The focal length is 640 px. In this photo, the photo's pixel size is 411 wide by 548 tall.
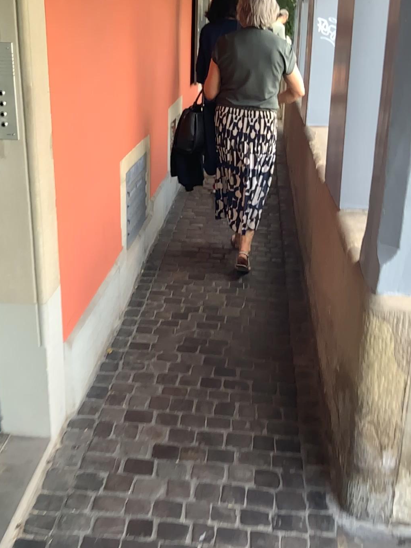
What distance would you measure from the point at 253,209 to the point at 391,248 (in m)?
2.07

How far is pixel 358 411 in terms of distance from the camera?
6.47 ft

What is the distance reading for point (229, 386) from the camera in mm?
2730

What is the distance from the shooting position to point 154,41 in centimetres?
422

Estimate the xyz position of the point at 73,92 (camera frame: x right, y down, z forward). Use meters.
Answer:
(-0.46, -0.64, 2.22)

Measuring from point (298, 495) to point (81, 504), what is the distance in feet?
2.28

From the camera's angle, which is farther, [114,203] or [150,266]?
[150,266]

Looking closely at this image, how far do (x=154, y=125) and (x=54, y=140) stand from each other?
2.42 m

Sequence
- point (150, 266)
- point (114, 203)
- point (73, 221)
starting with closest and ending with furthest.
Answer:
point (73, 221) < point (114, 203) < point (150, 266)

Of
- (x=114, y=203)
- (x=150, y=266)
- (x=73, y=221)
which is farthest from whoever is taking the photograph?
(x=150, y=266)

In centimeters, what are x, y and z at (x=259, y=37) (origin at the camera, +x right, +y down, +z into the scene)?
(31, -134, 361)

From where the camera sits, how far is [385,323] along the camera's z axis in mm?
1781

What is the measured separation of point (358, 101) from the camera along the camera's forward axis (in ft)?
8.12

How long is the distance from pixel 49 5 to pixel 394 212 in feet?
4.02

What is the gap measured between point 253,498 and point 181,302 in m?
1.49

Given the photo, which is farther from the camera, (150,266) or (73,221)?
(150,266)

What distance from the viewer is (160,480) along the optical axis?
7.11 ft

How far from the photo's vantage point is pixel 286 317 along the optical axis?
11.0 feet

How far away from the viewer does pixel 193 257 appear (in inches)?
159

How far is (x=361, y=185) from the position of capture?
8.61 ft

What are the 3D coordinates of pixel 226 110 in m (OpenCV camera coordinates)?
(0.12, -0.96, 3.72)

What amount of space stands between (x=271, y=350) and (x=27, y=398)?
121 cm
